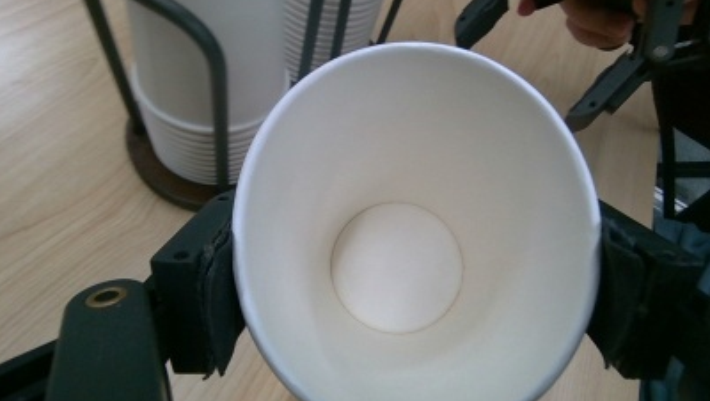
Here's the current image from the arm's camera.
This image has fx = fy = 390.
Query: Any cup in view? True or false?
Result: true
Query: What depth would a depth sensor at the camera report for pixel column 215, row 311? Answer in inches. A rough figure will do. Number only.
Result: 3
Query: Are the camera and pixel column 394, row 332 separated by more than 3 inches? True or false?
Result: true
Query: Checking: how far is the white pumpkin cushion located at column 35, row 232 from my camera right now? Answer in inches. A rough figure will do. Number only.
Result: not in frame
